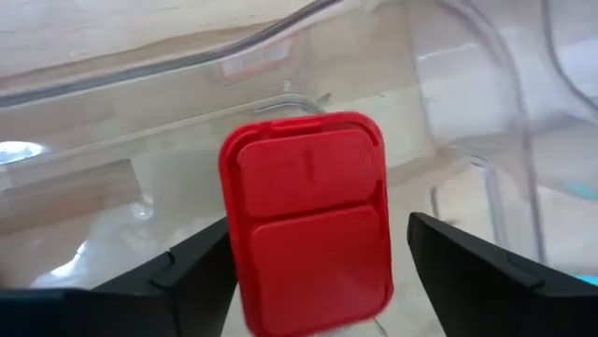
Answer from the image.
1. Which is farther away in this picture, the surface at (405, 243) or the red-lidded container at (306, 220)?
The surface at (405, 243)
2. Estimate how far from the lens the surface at (220, 73) is. No need to be exact. Spell it out.
One hundred fifty-five millimetres
3. What depth does the camera see the surface at (562, 76) at? No need to be exact. Spell it out.
One hundred ninety-six millimetres
4. Distance from the surface at (416, 115) to the red-lidded container at (306, 220)? No need to be exact. Spell it out.
One hundred twenty-five millimetres
5. Give the depth of the surface at (501, 301) relative to the camera. No need to be exact. Spell it out.
Sixty-four millimetres
